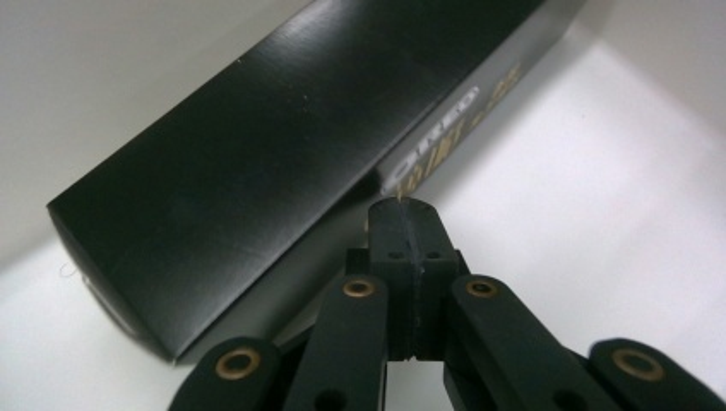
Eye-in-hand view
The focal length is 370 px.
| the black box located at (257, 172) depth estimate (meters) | 0.090 |
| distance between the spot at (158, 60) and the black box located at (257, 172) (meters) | 0.063 |
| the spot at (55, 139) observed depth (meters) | 0.116 |
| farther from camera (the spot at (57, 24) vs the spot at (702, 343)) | spot at (702, 343) |
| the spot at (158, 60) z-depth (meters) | 0.119 |
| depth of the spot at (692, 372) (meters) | 0.119 |
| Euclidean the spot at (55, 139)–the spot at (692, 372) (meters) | 0.216 |
